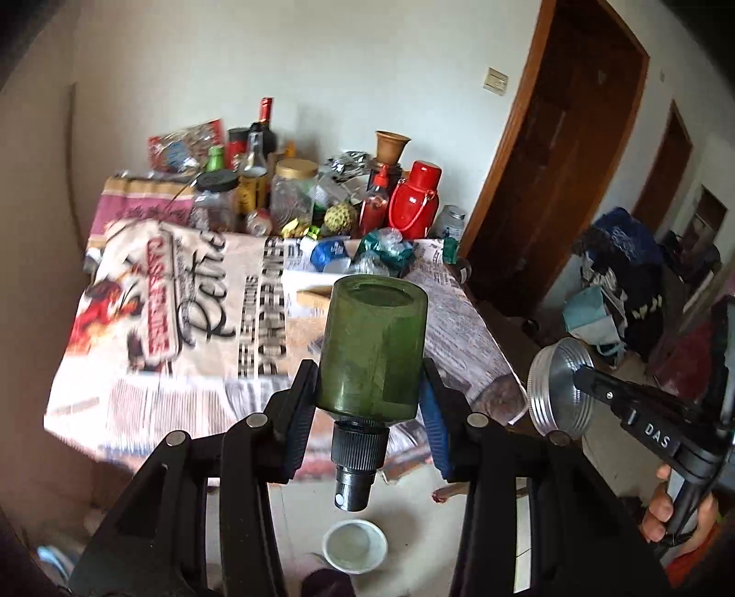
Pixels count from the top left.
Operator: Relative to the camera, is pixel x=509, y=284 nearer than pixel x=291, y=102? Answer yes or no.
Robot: no
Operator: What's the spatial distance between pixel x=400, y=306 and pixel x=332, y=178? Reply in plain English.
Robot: Close to 0.721 m.
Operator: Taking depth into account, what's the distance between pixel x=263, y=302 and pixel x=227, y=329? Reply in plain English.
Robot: Close to 0.077 m.
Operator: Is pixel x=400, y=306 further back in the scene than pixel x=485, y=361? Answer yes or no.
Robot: no
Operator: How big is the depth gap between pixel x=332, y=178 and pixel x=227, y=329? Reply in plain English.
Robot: Close to 0.366 m.
